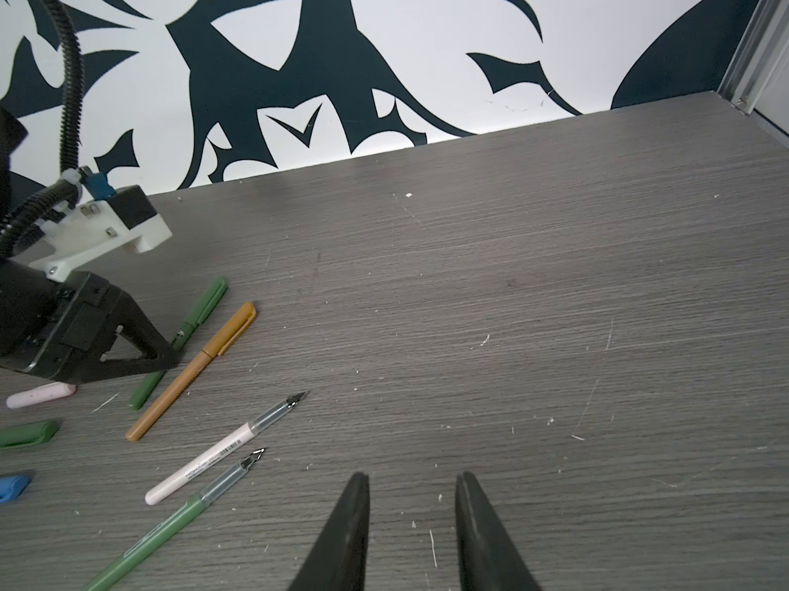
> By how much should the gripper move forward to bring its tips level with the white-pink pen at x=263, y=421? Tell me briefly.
Approx. 126mm.
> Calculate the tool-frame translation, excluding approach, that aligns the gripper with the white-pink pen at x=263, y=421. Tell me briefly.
It's 113mm left and 105mm down in the gripper's frame.
